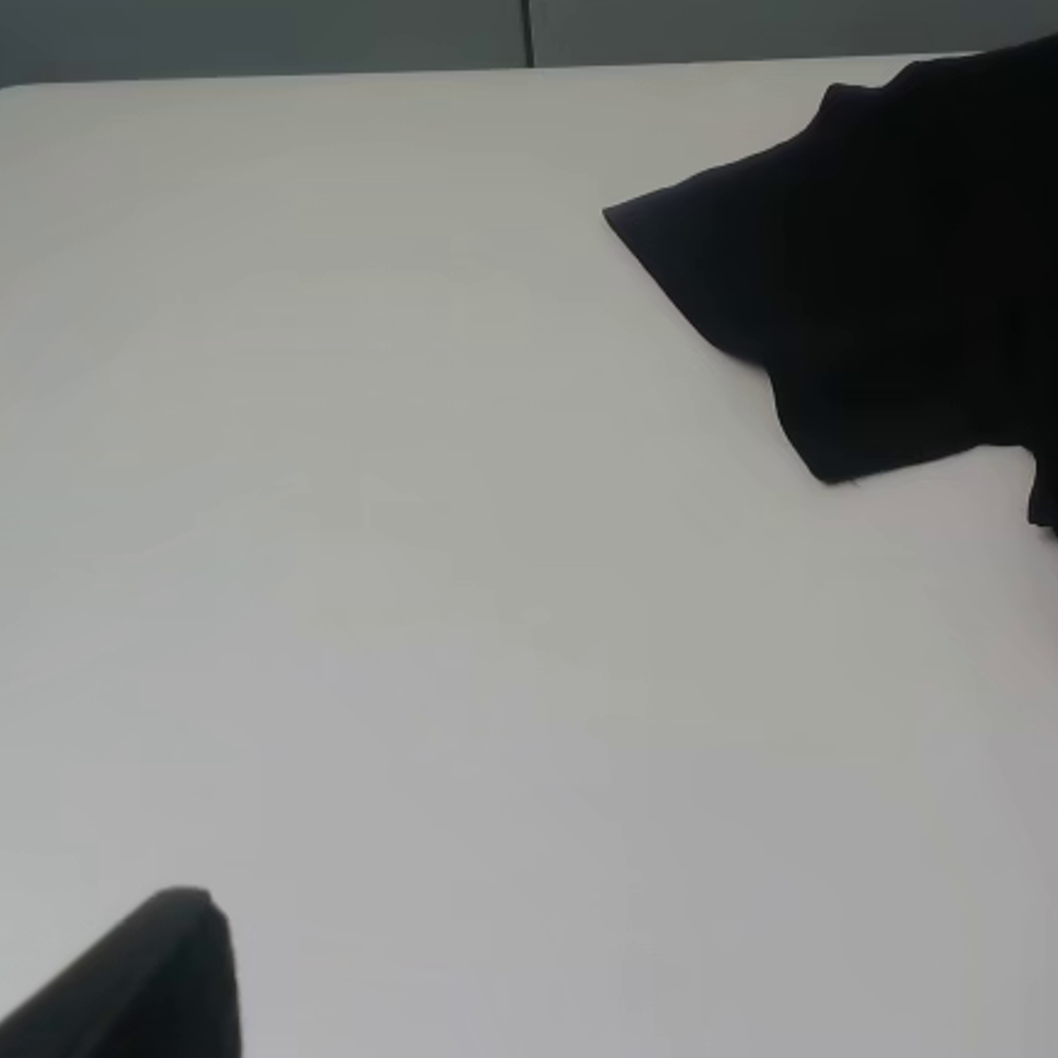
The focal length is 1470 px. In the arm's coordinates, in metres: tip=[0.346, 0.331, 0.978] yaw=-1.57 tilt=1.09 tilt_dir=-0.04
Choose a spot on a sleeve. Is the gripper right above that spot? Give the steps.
Sleeve: pixel (852, 252)
Spot straight below the gripper: below the picture
Gap right in the picture ≈ 0.100 m
Gap up in the picture ≈ 0.373 m
Picture right, in the arm's axes = (cos(yaw), sin(yaw)) = (cos(-1.57), sin(-1.57)) = (0.001, -1.000)
Picture up, in the arm's axes = (-sin(yaw), cos(yaw)) = (1.000, 0.001)
Move = gap right × picture right + gap up × picture up = 0.100 × (0.001, -1.000) + 0.373 × (1.000, 0.001) = (0.373, -0.100) m
New position = tip + move = (0.346, 0.331) + (0.373, -0.100) = (0.719, 0.231) m
Length of the move = √(0.373² + (-0.100)²) = 0.386 m
Lined up (within 0.02 m)? 0.386 ≥ 0.02, so no
